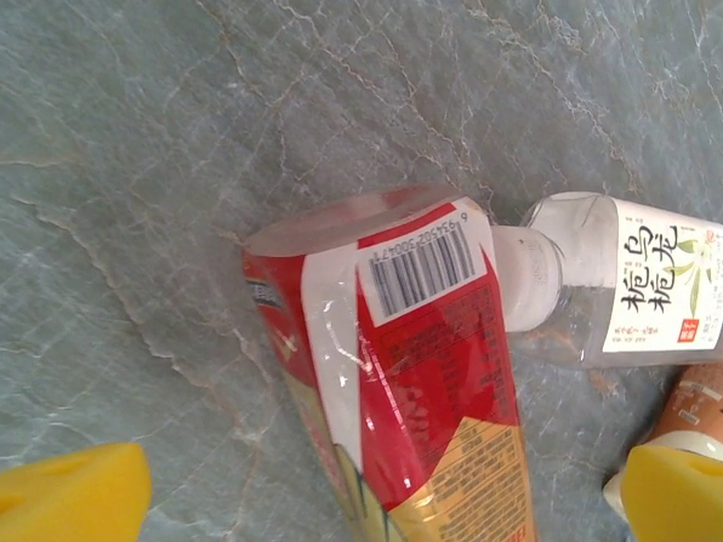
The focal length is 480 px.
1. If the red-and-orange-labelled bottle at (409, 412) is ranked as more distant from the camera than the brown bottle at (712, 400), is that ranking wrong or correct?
wrong
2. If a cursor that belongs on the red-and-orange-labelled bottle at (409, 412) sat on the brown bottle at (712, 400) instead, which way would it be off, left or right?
right
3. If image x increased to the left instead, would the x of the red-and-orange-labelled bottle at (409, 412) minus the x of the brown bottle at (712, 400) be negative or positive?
positive
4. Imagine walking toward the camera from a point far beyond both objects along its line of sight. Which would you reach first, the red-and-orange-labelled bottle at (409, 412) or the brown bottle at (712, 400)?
the brown bottle
